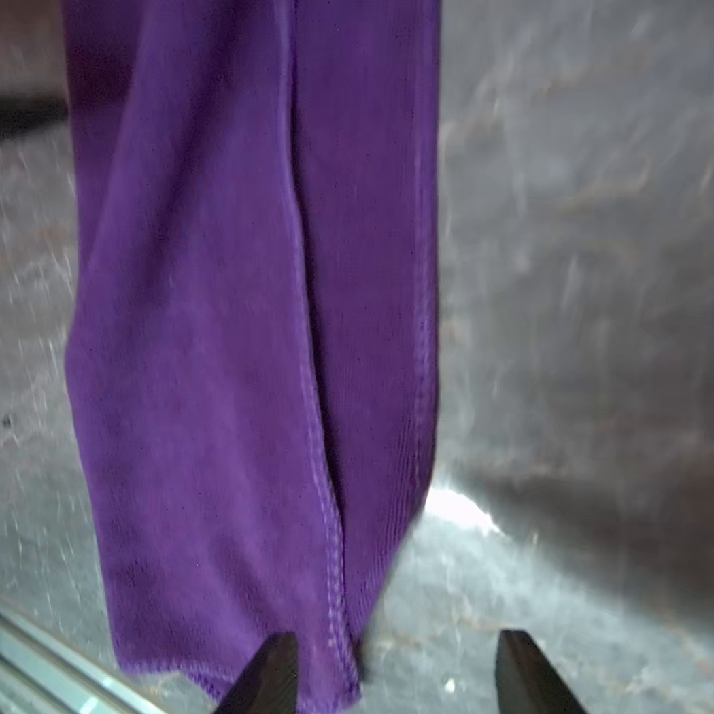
1. Looking at the wrist feed, should the fingers be moved up or down to point at the cloth at (251,344)?
Up
2. how far till the fingertips are even with the cloth at (251,344)
Report lengths in cm.
8.8 cm
3. Side of the cloth at (251,344) with respect to the end effector: left or right?
Left
